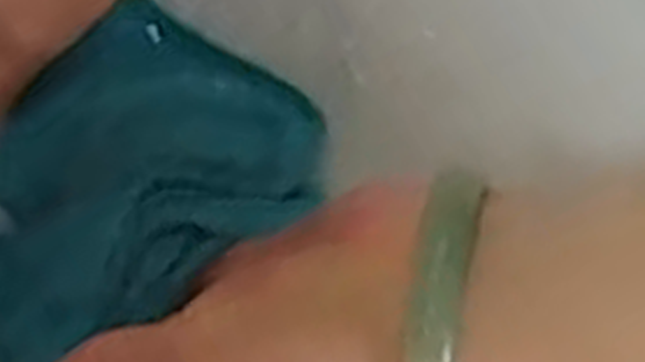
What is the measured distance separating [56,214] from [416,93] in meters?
0.13

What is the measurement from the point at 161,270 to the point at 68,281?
2.9 cm

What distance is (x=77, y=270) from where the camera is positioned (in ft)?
1.44

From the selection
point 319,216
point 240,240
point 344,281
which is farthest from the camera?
point 240,240

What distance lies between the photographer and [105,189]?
18.34 inches

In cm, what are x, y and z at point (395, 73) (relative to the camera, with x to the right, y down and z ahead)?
(2.4, -3.6, 48.8)

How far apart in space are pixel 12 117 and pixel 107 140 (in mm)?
32

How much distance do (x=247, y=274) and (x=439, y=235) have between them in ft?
0.19

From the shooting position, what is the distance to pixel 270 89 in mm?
474

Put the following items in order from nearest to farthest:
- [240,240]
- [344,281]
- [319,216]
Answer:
[344,281], [319,216], [240,240]

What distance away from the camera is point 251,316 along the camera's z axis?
368mm

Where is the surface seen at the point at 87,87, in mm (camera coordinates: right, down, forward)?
(-77, -31, 464)

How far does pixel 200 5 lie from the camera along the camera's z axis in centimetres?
48.9

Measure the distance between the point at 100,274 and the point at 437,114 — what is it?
0.417ft

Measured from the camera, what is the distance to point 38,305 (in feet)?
1.44

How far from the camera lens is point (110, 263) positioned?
1.432 ft

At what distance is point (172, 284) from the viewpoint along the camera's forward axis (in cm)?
44.0

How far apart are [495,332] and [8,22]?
0.17 meters

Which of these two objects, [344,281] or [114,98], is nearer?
[344,281]

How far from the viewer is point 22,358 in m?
0.44

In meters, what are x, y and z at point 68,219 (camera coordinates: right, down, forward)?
(-0.083, 0.013, 0.464)

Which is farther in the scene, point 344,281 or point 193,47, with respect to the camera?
point 193,47

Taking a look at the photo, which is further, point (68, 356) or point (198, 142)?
point (198, 142)
